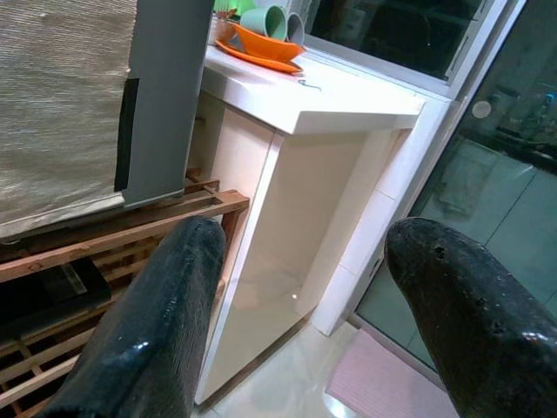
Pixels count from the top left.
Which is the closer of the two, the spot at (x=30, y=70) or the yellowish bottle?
I don't see the yellowish bottle anywhere in the frame.
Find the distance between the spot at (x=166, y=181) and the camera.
44.0 centimeters.
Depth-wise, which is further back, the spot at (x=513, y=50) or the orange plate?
The spot at (x=513, y=50).
